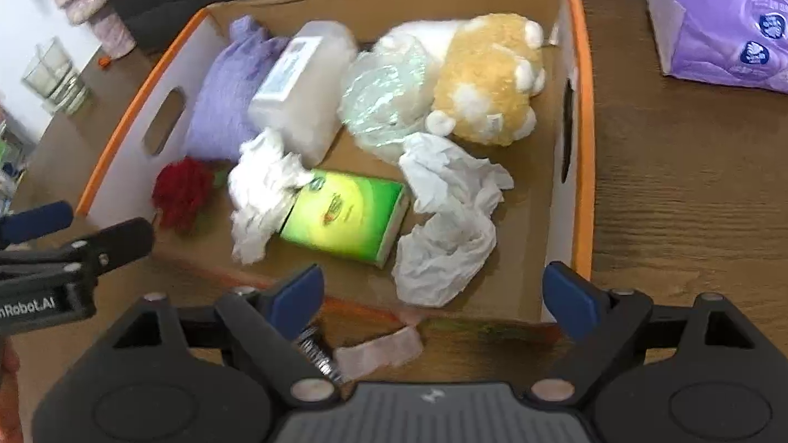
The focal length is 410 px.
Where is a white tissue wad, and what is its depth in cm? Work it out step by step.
Location: (456, 187)
Endpoints: (416, 305), (462, 149)
Apparent size = sqrt((462 - 416)**2 + (305 - 149)**2) = 163 px
Real size ~ 8.2 cm
Depth = focal length * real size / apparent size = 410 * 8.2 / 163 = 20.6 cm
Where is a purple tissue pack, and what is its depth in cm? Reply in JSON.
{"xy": [729, 23], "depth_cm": 21.8}
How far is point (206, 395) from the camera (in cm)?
4.9
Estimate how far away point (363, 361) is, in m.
0.20
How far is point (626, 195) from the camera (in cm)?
22.6
